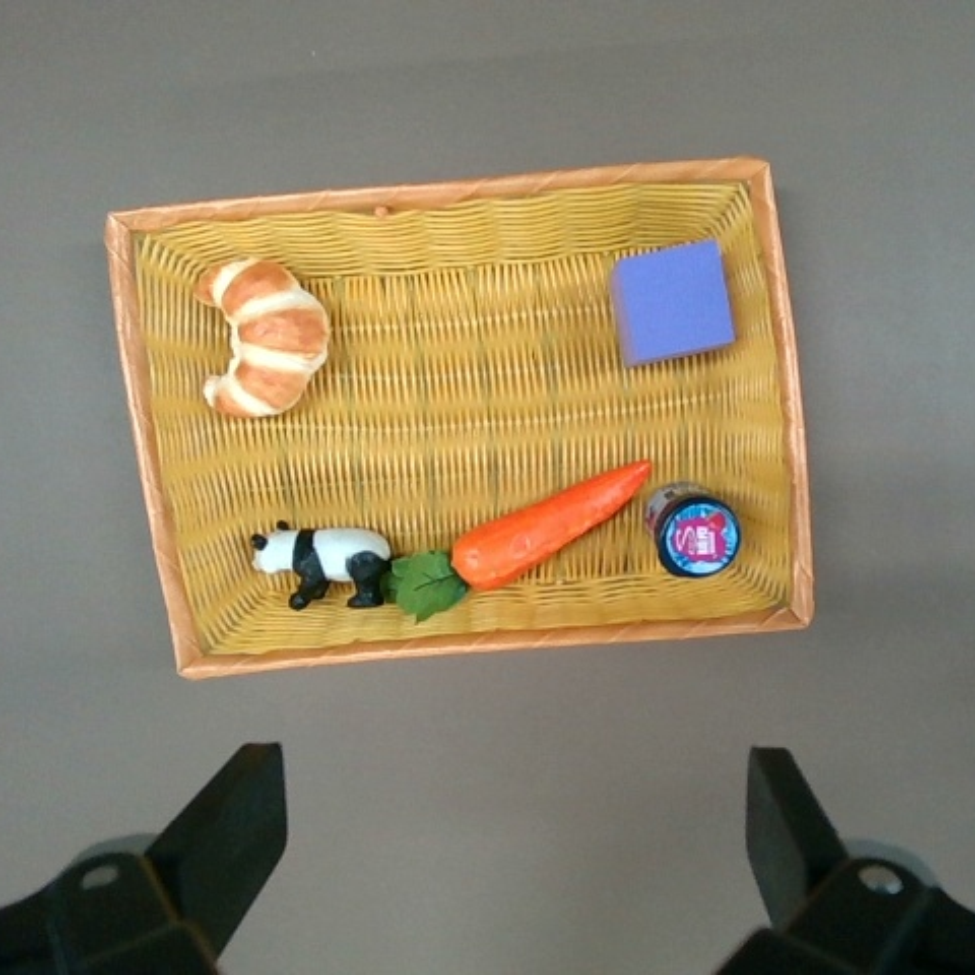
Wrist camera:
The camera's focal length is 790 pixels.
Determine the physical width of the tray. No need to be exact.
277 millimeters.
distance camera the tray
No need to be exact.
526 millimeters.
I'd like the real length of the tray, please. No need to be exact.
396 millimeters.
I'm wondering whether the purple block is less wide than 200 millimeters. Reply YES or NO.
YES.
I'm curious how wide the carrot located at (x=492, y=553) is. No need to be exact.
33 millimeters.
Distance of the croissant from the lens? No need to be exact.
472 millimeters.
